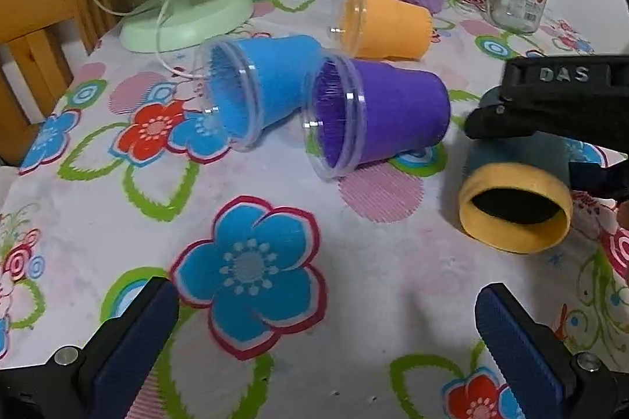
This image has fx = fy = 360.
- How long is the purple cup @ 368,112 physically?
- Approximately 9.5 centimeters.
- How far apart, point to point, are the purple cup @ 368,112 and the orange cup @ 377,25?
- It comes to 13.6 centimeters.
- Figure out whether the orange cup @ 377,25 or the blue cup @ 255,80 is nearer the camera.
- Closer: the blue cup
